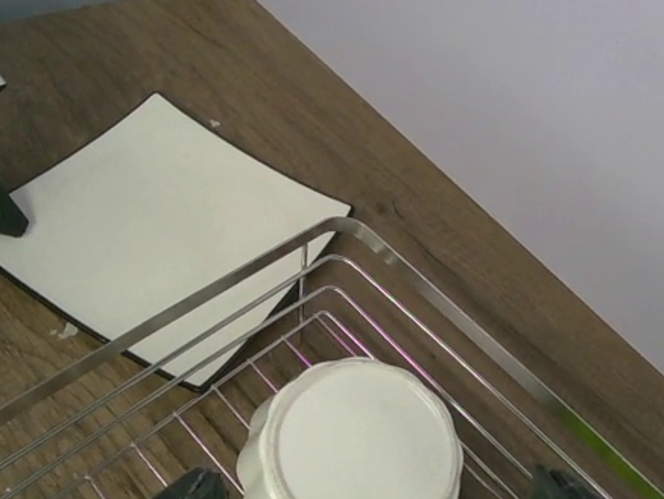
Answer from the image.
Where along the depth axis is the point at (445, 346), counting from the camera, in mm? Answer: about 469mm
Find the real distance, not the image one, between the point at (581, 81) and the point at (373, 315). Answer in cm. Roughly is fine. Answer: about 24cm
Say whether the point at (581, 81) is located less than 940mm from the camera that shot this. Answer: yes
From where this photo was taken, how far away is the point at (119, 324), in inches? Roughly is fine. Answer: about 17in
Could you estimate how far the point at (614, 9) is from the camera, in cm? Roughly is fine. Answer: about 41cm
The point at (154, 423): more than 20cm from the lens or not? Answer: yes
